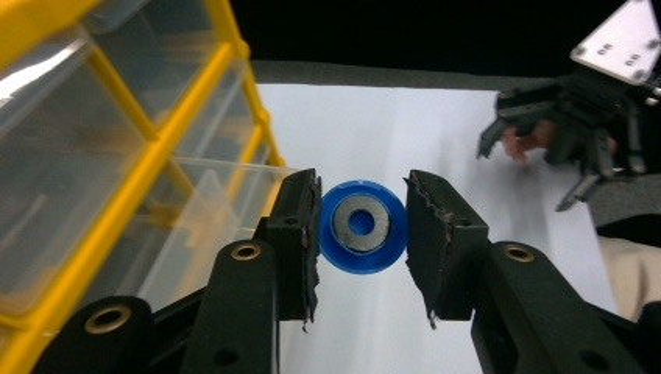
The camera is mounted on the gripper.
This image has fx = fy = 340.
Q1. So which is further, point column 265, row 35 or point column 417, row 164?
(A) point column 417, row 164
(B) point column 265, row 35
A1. B

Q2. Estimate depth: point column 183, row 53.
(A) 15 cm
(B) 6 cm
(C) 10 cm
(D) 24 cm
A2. D

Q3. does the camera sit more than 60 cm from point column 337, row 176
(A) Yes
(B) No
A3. B

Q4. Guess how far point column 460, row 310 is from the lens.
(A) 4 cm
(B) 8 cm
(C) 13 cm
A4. B

